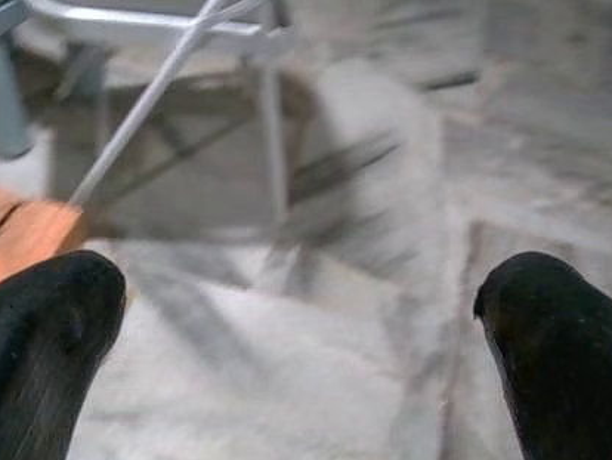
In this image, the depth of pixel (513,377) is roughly 9.5cm.
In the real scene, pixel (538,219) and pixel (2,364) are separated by 131.2cm, point to point.
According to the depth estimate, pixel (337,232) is 113.1cm from the camera.
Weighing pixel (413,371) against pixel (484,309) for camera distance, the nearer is pixel (484,309).
